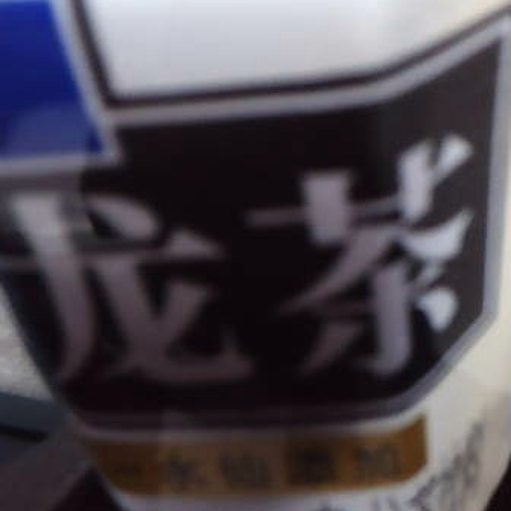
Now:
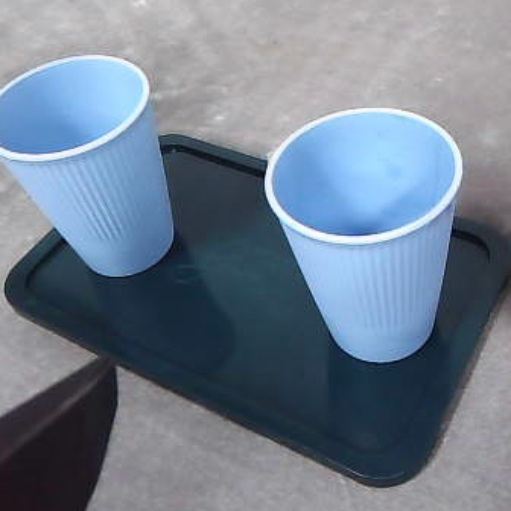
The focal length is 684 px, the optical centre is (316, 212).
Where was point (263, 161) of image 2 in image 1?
out of view
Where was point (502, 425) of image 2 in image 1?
out of view
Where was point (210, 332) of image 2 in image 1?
out of view
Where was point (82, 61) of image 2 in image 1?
out of view
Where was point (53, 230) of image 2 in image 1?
out of view
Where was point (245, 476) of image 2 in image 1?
out of view
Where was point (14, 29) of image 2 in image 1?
out of view
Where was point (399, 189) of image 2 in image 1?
out of view
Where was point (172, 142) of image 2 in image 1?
out of view
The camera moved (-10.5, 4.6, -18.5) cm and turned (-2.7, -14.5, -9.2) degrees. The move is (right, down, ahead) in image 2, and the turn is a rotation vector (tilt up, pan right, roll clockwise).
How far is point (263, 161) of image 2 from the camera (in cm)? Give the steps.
In image 1: out of view, so can't triangulate
Depth by eye ≈ 44.8 cm
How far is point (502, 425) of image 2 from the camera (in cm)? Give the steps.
In image 1: out of view, so can't triangulate
Depth by eye ≈ 31.6 cm
